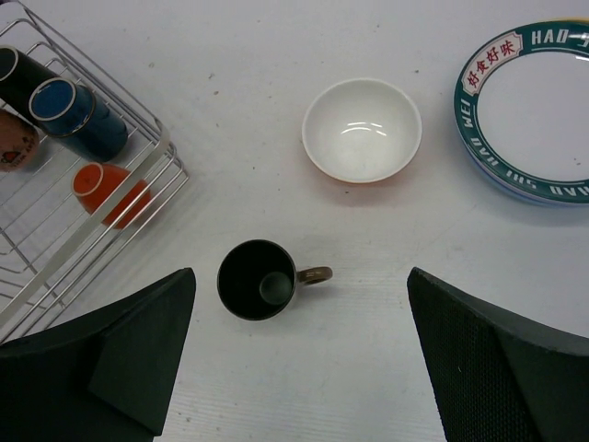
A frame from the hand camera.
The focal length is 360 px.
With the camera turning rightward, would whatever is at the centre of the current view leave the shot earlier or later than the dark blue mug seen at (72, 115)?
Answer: later
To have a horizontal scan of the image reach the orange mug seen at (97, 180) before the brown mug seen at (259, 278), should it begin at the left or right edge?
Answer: left
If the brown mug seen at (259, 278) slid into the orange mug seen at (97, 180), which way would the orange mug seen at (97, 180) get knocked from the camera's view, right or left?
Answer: left
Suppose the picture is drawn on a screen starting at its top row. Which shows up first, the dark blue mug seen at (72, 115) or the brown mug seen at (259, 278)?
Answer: the dark blue mug
